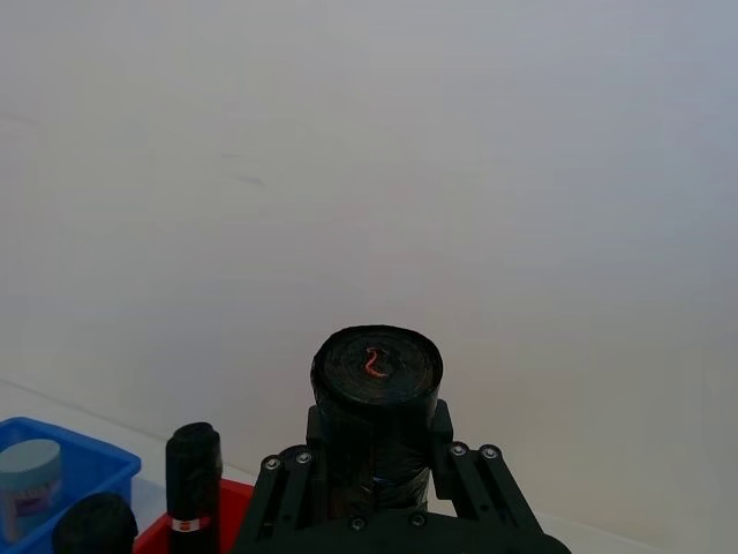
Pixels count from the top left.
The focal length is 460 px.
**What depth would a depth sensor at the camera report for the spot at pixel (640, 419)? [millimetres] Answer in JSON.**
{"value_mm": 390}

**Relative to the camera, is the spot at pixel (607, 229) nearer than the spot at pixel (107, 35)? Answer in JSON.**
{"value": true}

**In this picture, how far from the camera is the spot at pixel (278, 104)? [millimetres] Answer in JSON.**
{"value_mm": 455}

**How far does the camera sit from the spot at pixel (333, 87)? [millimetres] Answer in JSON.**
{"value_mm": 431}

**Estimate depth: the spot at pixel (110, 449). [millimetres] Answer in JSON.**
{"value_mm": 463}

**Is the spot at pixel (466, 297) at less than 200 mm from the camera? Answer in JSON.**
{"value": false}

